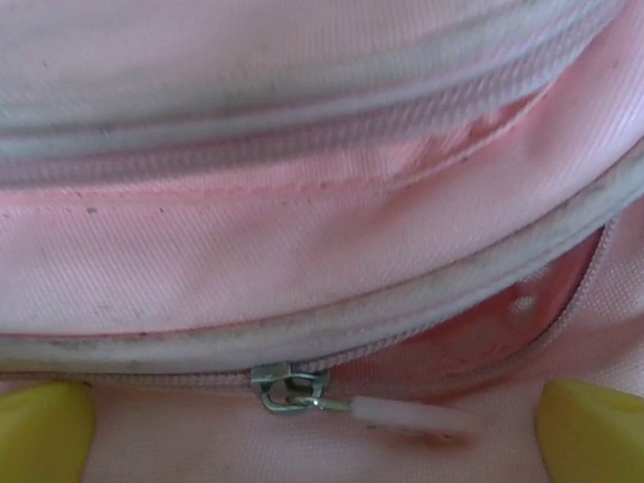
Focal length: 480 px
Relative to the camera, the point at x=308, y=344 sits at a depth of 3 in.
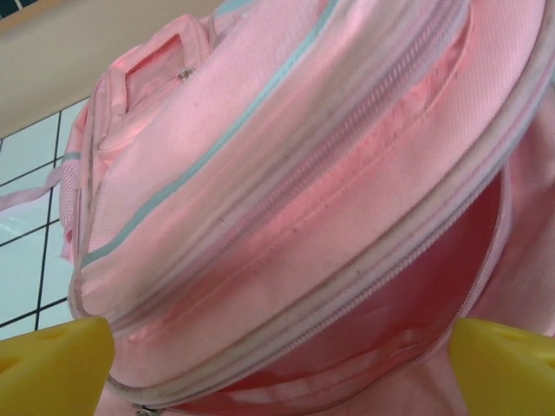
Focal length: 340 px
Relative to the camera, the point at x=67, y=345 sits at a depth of 3 in.
